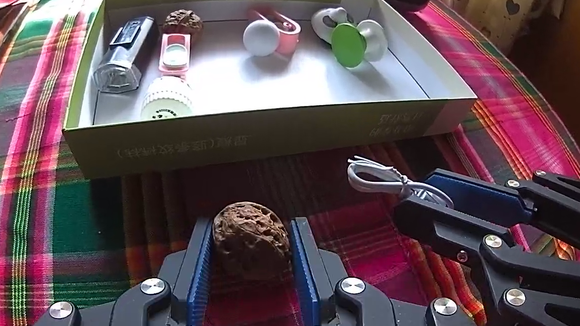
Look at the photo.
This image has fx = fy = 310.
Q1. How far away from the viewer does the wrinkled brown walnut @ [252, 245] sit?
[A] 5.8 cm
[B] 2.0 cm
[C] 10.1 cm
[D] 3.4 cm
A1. C

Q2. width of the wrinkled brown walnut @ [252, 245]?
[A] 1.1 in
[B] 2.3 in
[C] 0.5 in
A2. A

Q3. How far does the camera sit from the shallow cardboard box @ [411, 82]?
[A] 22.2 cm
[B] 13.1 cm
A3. A

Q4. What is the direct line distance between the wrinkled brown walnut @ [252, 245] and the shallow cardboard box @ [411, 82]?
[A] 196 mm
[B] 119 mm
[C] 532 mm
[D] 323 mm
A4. A

